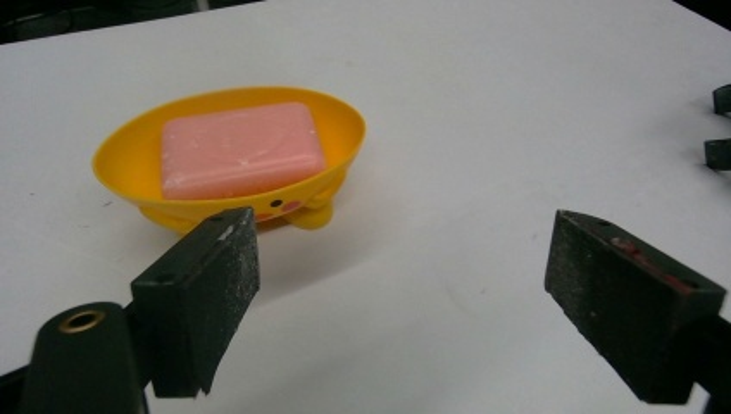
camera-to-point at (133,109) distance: 27 cm
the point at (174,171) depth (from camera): 17 cm
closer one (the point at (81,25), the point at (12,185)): the point at (12,185)
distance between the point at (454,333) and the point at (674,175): 22 cm
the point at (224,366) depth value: 17 cm
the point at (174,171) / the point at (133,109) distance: 14 cm
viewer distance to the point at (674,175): 27 cm
